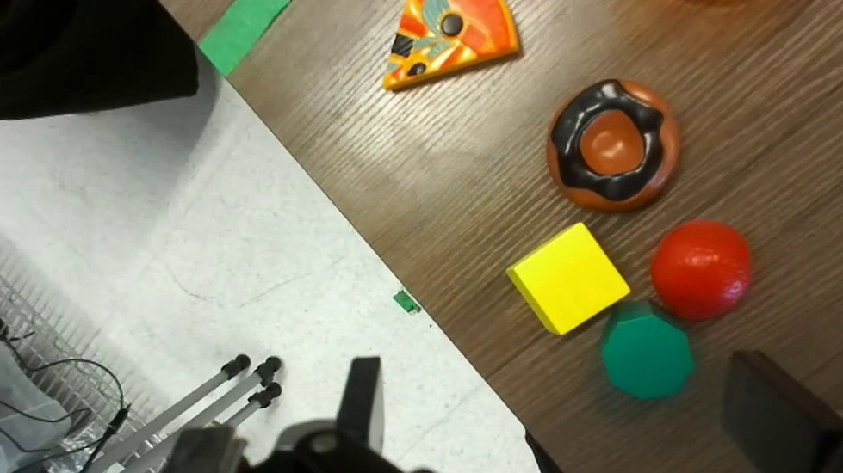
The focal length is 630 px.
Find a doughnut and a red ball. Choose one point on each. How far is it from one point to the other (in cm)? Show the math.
Doughnut: pixel (611, 144), depth ≈ 28.3 cm
Red ball: pixel (703, 269), depth ≈ 27.4 cm
Difference across the image ≈ 6.8 cm
Depth difference = 28.3 - 27.4 = 0.9 cm
Straight-line distance = √(difference across the image² + depth difference²) = √(6.8² + 0.9²) = 6.9 cm
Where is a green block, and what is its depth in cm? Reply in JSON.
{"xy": [647, 354], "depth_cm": 28.3}
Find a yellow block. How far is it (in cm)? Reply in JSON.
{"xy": [569, 280], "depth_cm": 29.7}
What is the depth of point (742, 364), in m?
0.15
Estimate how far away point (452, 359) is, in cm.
109.6
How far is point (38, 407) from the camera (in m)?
1.12
